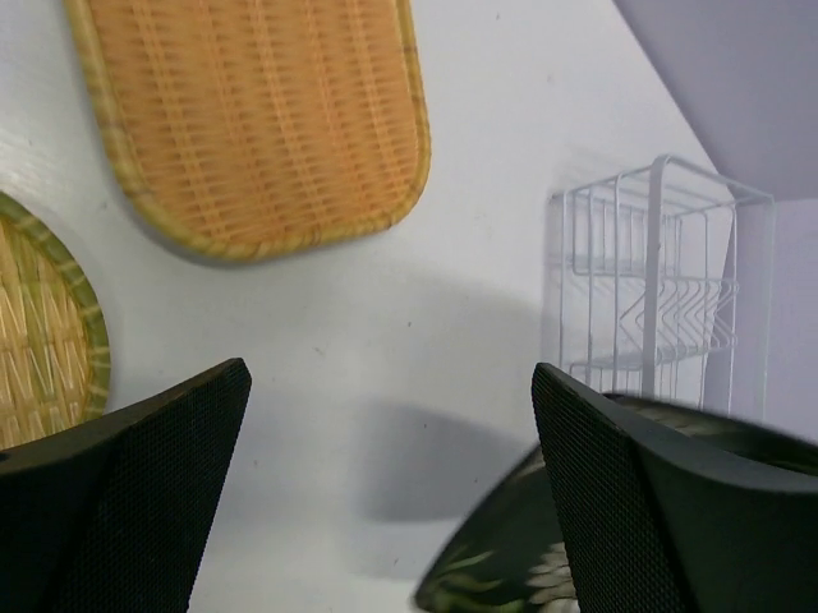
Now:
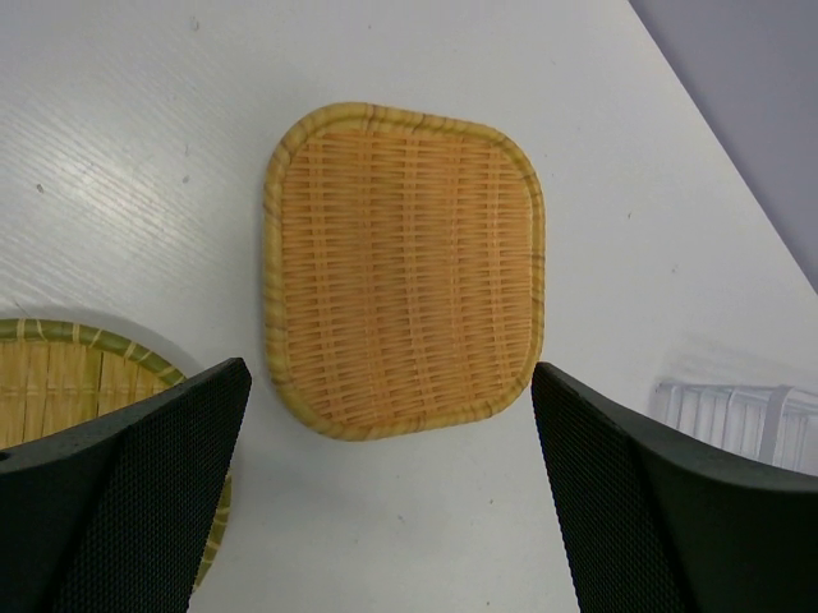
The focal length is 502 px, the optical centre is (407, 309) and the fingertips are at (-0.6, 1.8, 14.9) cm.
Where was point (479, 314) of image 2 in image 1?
[358, 119]
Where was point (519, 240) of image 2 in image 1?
[386, 31]
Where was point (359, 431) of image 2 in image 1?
[247, 246]
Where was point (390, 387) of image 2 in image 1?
[273, 201]
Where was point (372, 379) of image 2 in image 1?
[251, 194]
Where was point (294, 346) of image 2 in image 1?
[144, 153]
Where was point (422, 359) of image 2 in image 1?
[304, 170]
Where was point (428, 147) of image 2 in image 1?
out of view
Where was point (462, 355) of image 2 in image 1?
[347, 165]
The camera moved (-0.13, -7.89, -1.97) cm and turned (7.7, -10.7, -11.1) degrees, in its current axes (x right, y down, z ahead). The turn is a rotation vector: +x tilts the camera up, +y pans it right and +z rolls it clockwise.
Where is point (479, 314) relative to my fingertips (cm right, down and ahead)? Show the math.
Same point in image 1: (358, 119)
Lens distortion: small
Corrected for the turn = (358, 119) rotated by (-7.7, 10.7, 11.1) degrees = (482, 195)
Parallax in y = 195 - 314 = -119 px
Pixels from centre = 195 - 309 = -114 px
Depth = (focal length * move down - pixels from centre * move ahead) / parallax = (502 * (-7.89) - (-114) * (-1.97)) / (-119) = (-3960.78 - 224.58) / (-119) = -4185.36 / (-119) = 35.2 cm
Right of the camera = (x - centre x) * depth / focal length = (479 - 407) * 35.2 / 502 = 5.0 cm
Down from the camera = (y - centre y) * depth / focal length = (314 - 309) * 35.2 / 502 = 0.4 cm
Offset = (right, down, depth) - fingertips = (5.0, 0.4, 35.2) - (-0.6, 1.8, 14.9) = (5.6, -1.4, 20.3) cm
Between the fingers? no
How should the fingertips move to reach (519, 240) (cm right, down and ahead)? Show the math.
Same point in image 1: (386, 31)
Lens distortion: small
Corrected for the turn = (386, 31) rotated by (-7.7, 10.7, 11.1) degrees = (524, 119)
Parallax in y = 119 - 240 = -121 px
Pixels from centre = 119 - 309 = -190 px
Depth = (focal length * move down - pixels from centre * move ahead) / parallax = (502 * (-7.89) - (-190) * (-1.97)) / (-121) = (-3960.78 - 374.3) / (-121) = -4335.08 / (-121) = 35.8 cm
Right of the camera = (x - centre x) * depth / focal length = (519 - 407) * 35.8 / 502 = 8.0 cm
Down from the camera = (y - centre y) * depth / focal length = (240 - 309) * 35.8 / 502 = -4.9 cm
Offset = (right, down, depth) - fingertips = (8.0, -4.9, 35.8) - (-0.6, 1.8, 14.9) = (8.6, -6.7, 20.9) cm
Between the fingers? no
